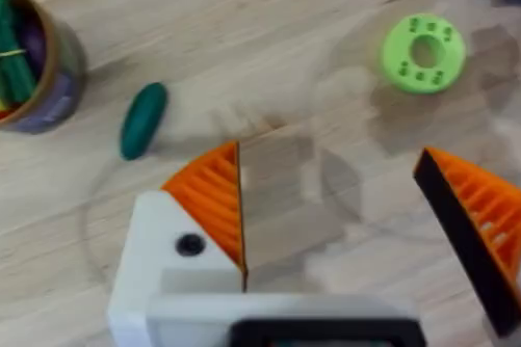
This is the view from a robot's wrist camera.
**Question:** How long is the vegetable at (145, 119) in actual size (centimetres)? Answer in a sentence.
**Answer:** The true length of the vegetable at (145, 119), not its pixel size, is 9.1 centimetres.

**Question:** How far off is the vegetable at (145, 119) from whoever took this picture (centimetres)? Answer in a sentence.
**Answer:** In camera coordinates, the vegetable at (145, 119) has a depth of 40.6 centimetres.

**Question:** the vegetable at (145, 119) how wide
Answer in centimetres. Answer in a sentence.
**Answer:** The breadth of the vegetable at (145, 119) is about 3.6 centimetres.

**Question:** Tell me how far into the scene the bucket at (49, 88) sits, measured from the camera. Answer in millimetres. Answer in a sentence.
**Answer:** The z-distance from the camera to the bucket at (49, 88) is 364 millimetres.

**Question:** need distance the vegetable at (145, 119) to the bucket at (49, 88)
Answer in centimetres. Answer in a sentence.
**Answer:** Measured point to point, the vegetable at (145, 119) and the bucket at (49, 88) are 9.5 centimetres apart.

